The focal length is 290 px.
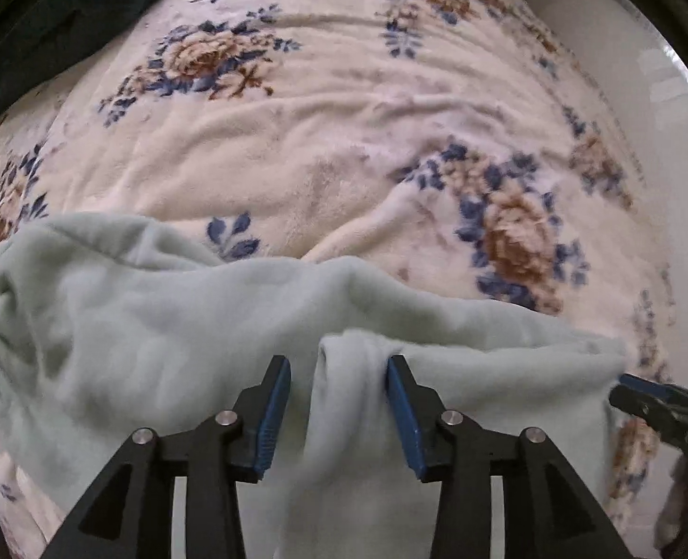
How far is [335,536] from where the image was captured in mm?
109

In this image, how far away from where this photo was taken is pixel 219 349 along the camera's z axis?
0.13 m

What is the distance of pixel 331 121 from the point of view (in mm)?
221

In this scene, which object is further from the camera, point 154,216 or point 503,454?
point 154,216

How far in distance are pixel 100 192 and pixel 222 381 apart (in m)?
0.20

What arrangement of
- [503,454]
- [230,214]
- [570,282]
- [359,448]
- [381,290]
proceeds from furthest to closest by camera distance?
[570,282] → [230,214] → [381,290] → [359,448] → [503,454]

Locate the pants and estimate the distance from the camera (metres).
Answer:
[145, 334], 0.130 metres

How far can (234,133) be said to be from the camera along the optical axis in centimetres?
20.5

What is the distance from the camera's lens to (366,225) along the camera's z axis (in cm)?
20.4

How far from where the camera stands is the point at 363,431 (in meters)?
0.12

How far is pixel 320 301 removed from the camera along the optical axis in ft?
0.46

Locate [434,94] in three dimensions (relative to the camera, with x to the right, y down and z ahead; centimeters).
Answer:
(9.4, -19.2, 24.5)

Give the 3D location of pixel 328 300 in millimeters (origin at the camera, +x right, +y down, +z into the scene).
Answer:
(-7, 10, 143)

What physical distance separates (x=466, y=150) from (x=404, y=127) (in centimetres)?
6.2

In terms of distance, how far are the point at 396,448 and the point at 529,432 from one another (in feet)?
0.23

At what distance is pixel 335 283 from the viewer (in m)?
0.15

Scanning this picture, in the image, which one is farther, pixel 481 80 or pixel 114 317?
pixel 481 80

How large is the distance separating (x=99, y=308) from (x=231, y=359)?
9.6 centimetres

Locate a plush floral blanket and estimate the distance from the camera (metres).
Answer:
(334,122), 0.221 metres
